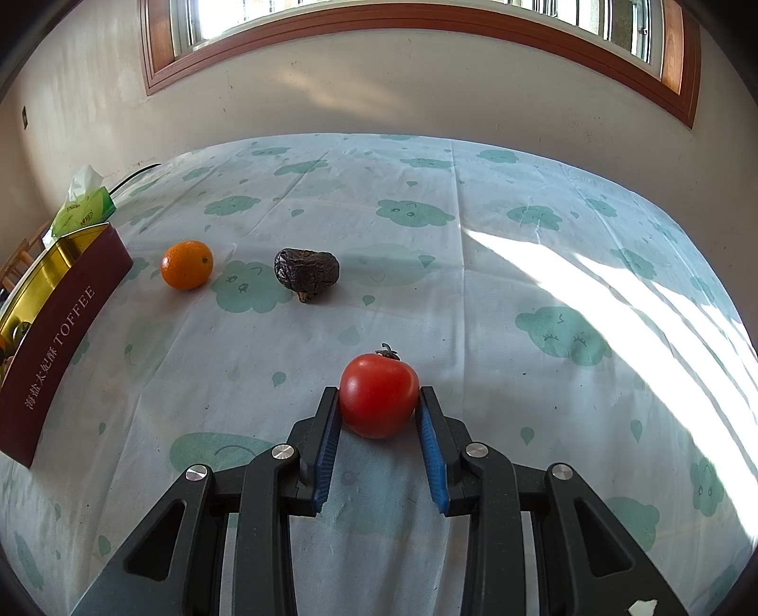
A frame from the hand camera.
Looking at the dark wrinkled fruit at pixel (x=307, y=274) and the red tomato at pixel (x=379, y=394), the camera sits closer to the red tomato.
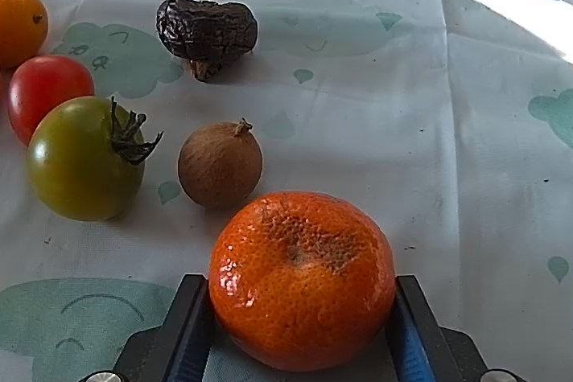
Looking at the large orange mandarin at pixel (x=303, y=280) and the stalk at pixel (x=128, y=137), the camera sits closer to the large orange mandarin.
